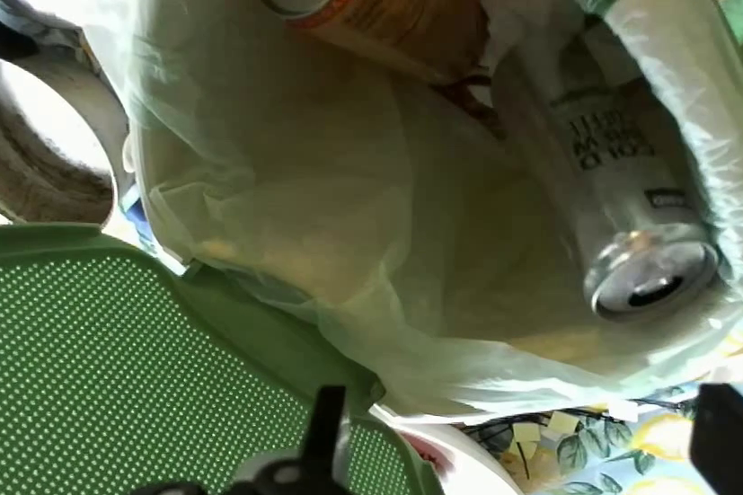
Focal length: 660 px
1. Depth of the silver can seen at (642, 245) from the viewer, in m? Format: JSON
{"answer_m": 0.264}
2. Planning a pinch grasp on the silver can seen at (642, 245): how wide is it, in m? Format: JSON
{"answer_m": 0.047}
